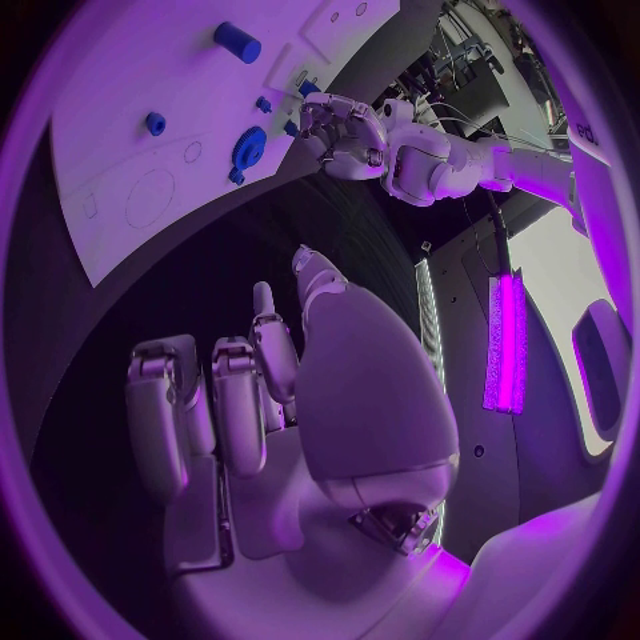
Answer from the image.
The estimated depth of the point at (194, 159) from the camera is 5.9 inches.
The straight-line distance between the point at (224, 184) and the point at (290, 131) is 5.4 inches.
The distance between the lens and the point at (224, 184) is 9.6 inches.
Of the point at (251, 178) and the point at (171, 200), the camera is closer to the point at (171, 200).
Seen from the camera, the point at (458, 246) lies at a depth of 82.9 inches.
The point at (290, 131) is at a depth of 9.9 inches.
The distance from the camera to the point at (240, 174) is 9.3 inches.
